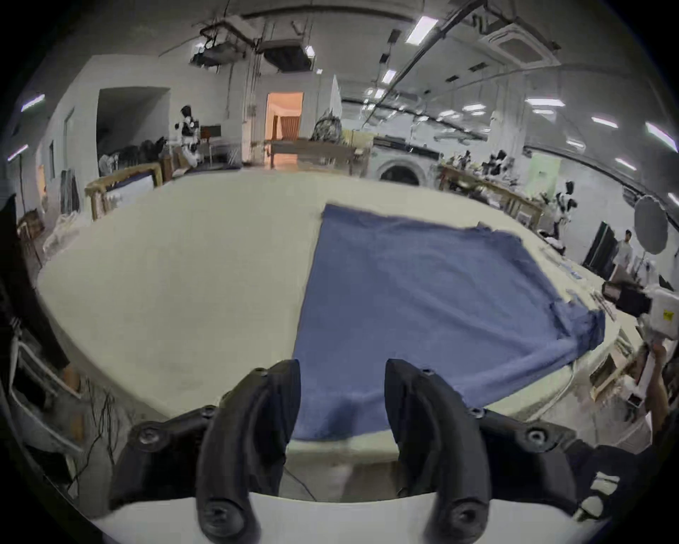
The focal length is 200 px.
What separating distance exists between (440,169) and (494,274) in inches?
59.22

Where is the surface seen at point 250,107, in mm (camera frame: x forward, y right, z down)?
(4275, -2637, -4890)

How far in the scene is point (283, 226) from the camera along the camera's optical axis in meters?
0.393

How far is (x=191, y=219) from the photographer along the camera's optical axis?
1.266 feet

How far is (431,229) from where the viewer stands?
0.471 metres

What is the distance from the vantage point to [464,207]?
856 mm

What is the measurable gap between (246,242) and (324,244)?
0.459ft

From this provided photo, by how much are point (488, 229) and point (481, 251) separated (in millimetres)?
119

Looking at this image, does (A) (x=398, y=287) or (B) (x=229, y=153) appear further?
(B) (x=229, y=153)

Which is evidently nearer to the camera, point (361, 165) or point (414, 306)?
point (414, 306)

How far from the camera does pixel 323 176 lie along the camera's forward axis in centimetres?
88.6

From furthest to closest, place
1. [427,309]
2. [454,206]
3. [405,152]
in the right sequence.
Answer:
[405,152] → [454,206] → [427,309]

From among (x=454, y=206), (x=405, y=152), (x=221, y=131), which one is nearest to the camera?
(x=454, y=206)

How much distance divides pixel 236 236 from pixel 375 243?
26.3 cm

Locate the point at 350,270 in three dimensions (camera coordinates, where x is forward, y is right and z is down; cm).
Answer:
(30.7, 1.6, -0.4)

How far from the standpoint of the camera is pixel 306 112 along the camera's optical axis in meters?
4.771

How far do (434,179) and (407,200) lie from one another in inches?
42.58

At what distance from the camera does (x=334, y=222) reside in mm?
426

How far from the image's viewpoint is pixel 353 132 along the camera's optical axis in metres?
6.436

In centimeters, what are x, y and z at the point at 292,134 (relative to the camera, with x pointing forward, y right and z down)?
(524.9, -147.8, -434.4)

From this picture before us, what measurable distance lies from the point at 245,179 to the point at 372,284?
735 mm

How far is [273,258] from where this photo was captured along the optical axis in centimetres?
30.4

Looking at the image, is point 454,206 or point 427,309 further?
point 454,206
